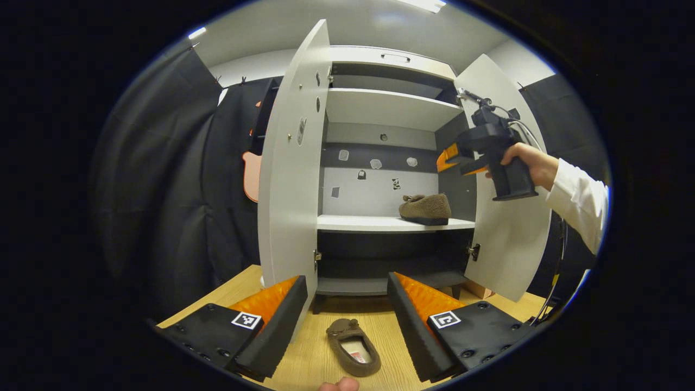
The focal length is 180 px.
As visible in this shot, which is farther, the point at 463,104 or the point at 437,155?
the point at 437,155

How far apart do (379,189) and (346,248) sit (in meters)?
0.35

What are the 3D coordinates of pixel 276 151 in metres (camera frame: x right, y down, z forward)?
(-0.086, -0.065, 0.192)

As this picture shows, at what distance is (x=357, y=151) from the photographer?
797mm

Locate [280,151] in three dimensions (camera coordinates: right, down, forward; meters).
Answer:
(-0.085, -0.068, 0.204)

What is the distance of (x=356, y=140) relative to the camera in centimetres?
79.3

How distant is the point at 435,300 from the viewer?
9.1 centimetres

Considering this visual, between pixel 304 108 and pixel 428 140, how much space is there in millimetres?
730

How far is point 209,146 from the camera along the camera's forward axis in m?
0.78

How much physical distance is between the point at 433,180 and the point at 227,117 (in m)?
1.39

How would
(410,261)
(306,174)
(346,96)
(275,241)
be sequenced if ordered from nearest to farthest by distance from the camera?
(275,241), (306,174), (346,96), (410,261)

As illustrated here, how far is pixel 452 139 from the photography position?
0.64m

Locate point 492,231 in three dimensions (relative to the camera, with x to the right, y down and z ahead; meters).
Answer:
(0.447, 0.113, 0.388)

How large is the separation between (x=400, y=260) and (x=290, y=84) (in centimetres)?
80.5

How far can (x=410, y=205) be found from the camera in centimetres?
54.3

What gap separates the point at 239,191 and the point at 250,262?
0.56 m

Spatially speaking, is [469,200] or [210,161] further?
[210,161]

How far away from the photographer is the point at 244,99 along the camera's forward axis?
950mm

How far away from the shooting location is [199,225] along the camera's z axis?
0.72 m

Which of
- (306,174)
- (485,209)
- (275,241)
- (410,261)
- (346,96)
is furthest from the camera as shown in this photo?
(410,261)

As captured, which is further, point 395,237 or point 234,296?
point 395,237

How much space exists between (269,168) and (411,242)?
2.508 feet

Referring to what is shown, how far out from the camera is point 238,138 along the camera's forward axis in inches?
36.89
